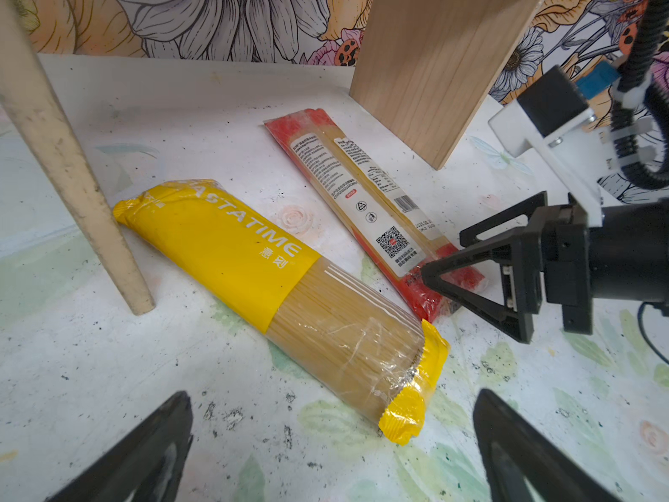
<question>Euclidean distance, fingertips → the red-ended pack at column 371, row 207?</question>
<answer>217 millimeters, roughly.</answer>
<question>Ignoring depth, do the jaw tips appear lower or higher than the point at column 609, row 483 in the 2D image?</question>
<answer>The jaw tips are higher in the 2D image.</answer>
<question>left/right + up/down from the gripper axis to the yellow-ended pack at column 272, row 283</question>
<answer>Move 43 millimeters left and 29 millimeters down.</answer>
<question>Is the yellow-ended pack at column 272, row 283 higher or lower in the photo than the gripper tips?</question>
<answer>In the photo, the yellow-ended pack at column 272, row 283 appears higher than the gripper tips.</answer>
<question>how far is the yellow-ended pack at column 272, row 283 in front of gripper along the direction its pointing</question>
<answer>Close to 115 millimeters.</answer>
